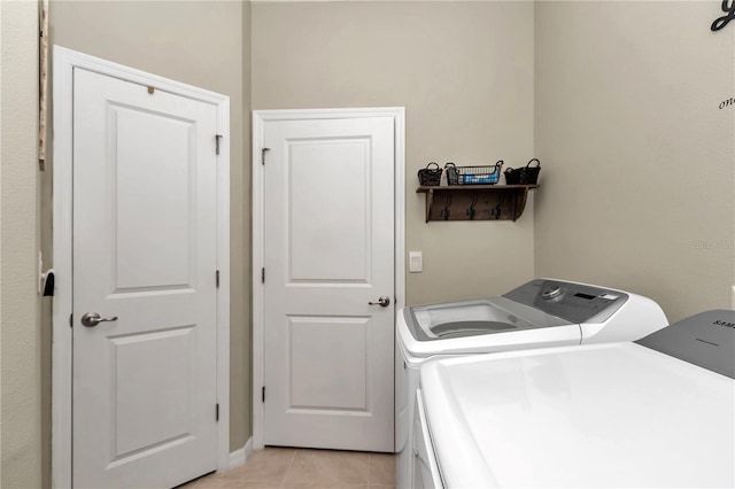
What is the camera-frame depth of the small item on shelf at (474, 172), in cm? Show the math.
Edge pixels: (446, 175), (501, 172)
Real size across the line of sight ≈ 32.7 cm
Size in pixels = sqrt((501 - 446)^2 + (175 - 172)^2) = 55 px
Focal length ≈ 320 px
Distance = focal length * real size / size in pixels = 320 * 32.7 / 55 = 190.3 cm
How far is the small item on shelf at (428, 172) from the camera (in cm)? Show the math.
Edge pixels: (417, 174), (442, 174)
Real size across the line of sight ≈ 14.8 cm
Size in pixels = 442 - 417 = 25 px
Distance = focal length * real size / size in pixels = 320 * 14.8 / 25 = 189.4 cm
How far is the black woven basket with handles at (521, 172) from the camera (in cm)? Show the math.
Edge pixels: (504, 172), (540, 172)
Real size across the line of sight ≈ 20.8 cm
Size in pixels = 540 - 504 = 36 px
Distance = focal length * real size / size in pixels = 320 * 20.8 / 36 = 184.9 cm
